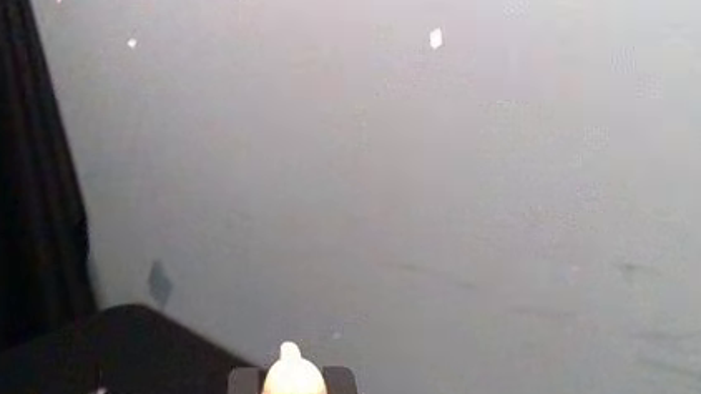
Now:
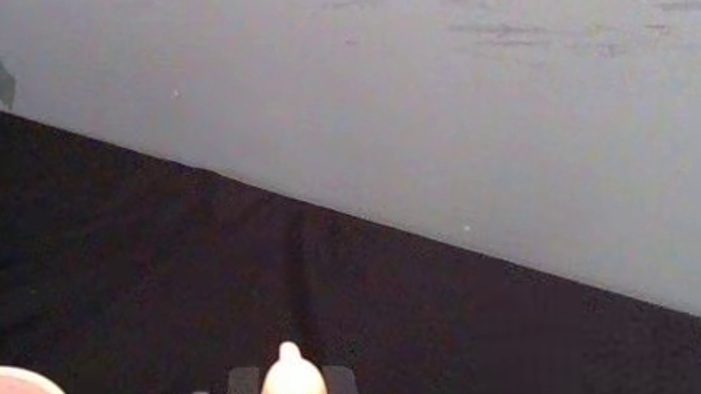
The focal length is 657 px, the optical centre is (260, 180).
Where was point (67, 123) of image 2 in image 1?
[217, 337]
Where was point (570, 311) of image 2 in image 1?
out of view
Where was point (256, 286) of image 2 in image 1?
out of view
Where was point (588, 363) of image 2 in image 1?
out of view
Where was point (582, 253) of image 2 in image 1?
out of view
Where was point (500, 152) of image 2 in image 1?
out of view
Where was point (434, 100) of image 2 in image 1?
out of view
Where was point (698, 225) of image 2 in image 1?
out of view
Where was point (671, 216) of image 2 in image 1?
out of view
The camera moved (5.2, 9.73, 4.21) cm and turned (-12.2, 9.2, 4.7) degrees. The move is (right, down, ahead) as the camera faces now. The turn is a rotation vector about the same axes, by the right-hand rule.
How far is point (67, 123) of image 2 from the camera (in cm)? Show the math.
In image 1: (217, 337)
Lens distortion: small
Corrected for the turn = (217, 337) rotated by (12.2, -9.2, -4.7) degrees = (119, 203)
Disparity in y = 203 − 123 = 80 px
Pixels from centre = 203 − 180 = 23 px
Depth = (focal length × move down − pixels from centre × move ahead) ÷ disparity = (657 × 9.73 − 23 × 4.21) ÷ 80 = (6392.61 − 96.83) ÷ 80 = 6295.78 ÷ 80 = 78.7 cm
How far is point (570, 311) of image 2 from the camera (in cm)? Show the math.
In image 1: out of view, so can't triangulate
Depth ≈ 39.4 cm
